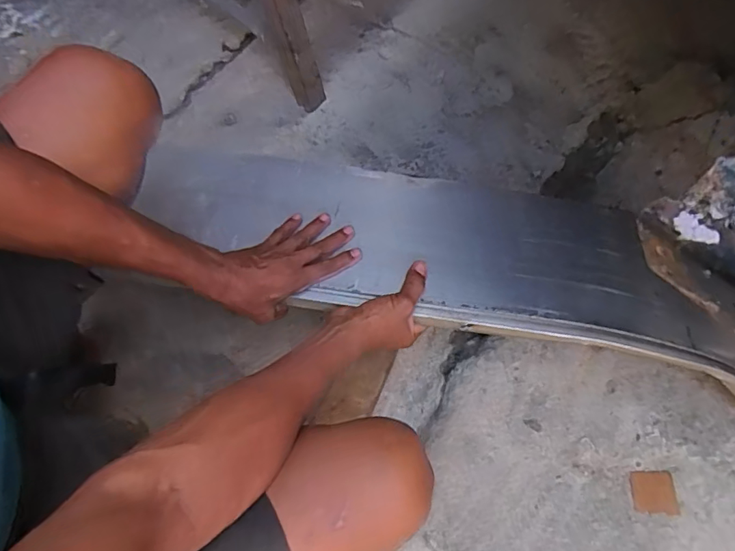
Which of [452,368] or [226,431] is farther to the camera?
[452,368]

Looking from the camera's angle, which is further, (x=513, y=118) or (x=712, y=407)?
(x=513, y=118)

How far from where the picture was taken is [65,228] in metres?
0.423

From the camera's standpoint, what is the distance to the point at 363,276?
1.973ft

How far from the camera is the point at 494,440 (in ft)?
2.112

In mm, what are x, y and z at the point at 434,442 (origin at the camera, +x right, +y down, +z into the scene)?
(89, 221, 651)

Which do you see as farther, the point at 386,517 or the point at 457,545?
the point at 457,545

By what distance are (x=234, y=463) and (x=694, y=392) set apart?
61.0cm

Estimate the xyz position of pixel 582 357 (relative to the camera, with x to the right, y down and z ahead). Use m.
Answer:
(0.303, 0.116, 0.679)

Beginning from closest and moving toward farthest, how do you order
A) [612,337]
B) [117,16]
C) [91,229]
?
[91,229] → [612,337] → [117,16]

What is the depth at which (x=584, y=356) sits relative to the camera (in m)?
0.679

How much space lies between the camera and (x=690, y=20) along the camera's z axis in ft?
2.937

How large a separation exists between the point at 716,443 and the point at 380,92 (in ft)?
2.454

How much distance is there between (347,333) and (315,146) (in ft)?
1.437

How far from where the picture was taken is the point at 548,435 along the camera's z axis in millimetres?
644

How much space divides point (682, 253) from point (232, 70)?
82.6cm

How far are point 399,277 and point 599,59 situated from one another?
2.027ft

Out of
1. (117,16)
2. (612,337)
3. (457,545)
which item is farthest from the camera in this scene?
(117,16)

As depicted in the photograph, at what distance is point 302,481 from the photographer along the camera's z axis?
1.306ft

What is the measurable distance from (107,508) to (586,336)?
1.556 ft

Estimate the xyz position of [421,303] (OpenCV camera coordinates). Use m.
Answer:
(0.064, 0.033, 0.580)

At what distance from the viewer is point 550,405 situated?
65.5cm

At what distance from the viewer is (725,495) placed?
1.996 feet
